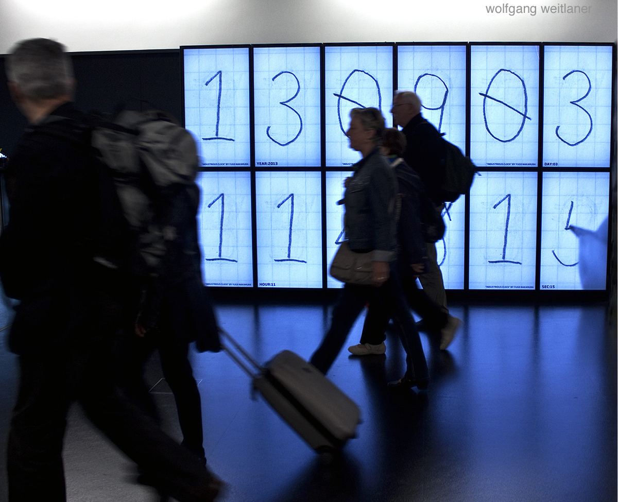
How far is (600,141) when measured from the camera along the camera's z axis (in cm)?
611

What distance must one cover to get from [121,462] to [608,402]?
257 centimetres

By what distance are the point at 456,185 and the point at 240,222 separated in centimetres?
232

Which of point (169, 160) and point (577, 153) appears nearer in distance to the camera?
point (169, 160)

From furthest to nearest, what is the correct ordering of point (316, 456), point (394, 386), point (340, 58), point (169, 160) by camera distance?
point (340, 58) → point (394, 386) → point (316, 456) → point (169, 160)

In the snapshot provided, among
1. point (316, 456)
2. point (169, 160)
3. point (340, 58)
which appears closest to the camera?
point (169, 160)

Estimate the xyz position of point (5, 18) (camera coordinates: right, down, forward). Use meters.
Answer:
(-3.09, -2.37, 6.69)

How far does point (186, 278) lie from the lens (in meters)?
2.52

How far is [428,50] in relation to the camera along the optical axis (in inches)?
238

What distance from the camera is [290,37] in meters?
6.42

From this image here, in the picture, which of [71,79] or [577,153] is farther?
[577,153]

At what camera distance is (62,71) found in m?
1.99

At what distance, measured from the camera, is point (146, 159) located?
2.03 meters

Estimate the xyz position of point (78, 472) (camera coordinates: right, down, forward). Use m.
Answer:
(-0.99, 0.95, 2.80)

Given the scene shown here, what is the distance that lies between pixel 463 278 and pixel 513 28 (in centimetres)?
245

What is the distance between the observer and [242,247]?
6332 mm

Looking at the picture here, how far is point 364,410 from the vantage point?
138 inches

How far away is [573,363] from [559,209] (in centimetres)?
226

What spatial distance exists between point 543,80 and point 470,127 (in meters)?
0.77

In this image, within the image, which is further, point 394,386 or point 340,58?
point 340,58

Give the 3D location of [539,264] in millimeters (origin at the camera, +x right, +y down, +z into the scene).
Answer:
(2178, 131, 6188)

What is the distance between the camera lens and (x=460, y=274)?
20.5 feet

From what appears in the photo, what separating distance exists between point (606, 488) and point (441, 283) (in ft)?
8.23
